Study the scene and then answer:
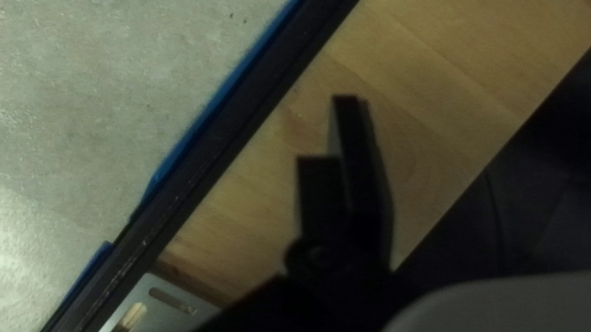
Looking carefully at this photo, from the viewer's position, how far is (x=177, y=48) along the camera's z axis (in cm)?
36.3

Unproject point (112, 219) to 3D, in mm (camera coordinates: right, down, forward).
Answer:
(-97, 28, 396)

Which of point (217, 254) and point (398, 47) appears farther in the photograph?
point (217, 254)

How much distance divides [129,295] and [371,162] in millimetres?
302

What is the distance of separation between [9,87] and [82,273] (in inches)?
4.42

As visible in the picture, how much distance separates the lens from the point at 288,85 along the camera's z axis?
368mm

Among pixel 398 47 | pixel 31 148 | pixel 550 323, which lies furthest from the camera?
pixel 398 47

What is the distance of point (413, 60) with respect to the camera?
39.9 centimetres

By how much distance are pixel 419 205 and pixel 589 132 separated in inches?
42.59

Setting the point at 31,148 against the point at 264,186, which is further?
the point at 264,186

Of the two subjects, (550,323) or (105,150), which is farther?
(105,150)

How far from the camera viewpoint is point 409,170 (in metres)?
0.429

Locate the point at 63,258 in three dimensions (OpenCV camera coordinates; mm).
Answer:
(-124, 49, 401)

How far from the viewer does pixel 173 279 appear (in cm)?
42.3

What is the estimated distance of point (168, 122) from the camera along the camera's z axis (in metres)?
0.379

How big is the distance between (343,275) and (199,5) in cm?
27.2

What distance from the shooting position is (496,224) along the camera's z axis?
1441 millimetres

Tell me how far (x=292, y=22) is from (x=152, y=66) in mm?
72

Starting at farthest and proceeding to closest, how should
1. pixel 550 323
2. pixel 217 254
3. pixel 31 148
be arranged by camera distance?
pixel 217 254
pixel 31 148
pixel 550 323

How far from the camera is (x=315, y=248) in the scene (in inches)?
4.33

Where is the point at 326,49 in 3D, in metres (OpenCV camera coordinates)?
(0.016, -0.061, 0.385)

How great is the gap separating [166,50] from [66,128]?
64 mm

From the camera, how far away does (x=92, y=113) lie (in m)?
0.368
